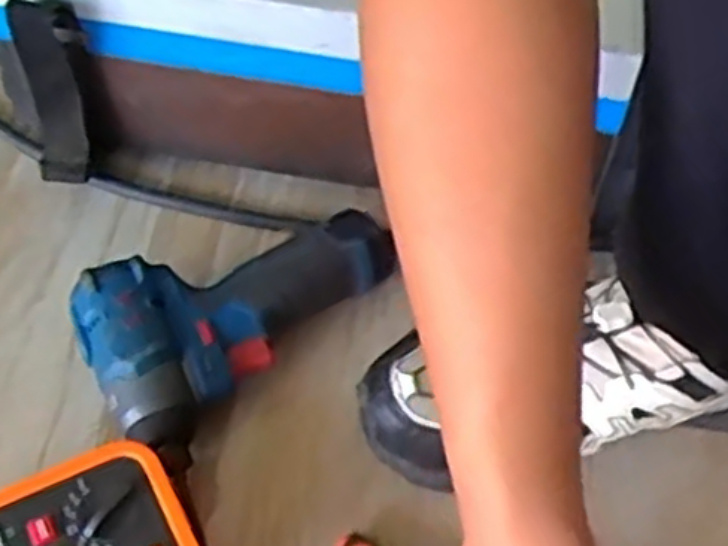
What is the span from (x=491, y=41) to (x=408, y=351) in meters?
0.271

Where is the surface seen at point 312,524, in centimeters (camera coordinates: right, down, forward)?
(-2.8, 13.7, 53.6)

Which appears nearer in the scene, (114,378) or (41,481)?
(41,481)

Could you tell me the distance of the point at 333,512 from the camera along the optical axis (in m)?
0.542

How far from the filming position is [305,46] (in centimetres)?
57.8

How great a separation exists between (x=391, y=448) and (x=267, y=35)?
24.9 centimetres

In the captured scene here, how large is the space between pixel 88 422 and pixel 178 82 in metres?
0.220

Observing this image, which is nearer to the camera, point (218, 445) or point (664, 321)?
point (664, 321)

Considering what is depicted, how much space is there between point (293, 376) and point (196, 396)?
7.1cm

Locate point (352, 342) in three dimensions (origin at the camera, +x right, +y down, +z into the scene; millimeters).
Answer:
(-7, 44, 617)

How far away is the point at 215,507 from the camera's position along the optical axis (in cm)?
53.8

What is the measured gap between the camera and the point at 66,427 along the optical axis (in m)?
0.571

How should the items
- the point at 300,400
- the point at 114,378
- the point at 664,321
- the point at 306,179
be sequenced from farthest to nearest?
the point at 306,179
the point at 300,400
the point at 114,378
the point at 664,321

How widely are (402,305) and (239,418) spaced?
13.0cm

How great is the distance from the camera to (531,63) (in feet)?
1.011

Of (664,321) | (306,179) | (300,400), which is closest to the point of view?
(664,321)

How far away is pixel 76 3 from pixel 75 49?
0.115 ft

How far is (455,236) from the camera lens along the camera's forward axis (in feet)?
1.066

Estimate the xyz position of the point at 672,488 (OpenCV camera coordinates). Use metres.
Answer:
(0.174, 0.122, 0.558)

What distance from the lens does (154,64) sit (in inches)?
24.25

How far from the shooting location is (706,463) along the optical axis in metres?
0.568

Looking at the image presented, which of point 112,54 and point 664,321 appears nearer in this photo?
point 664,321

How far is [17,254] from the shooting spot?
641mm
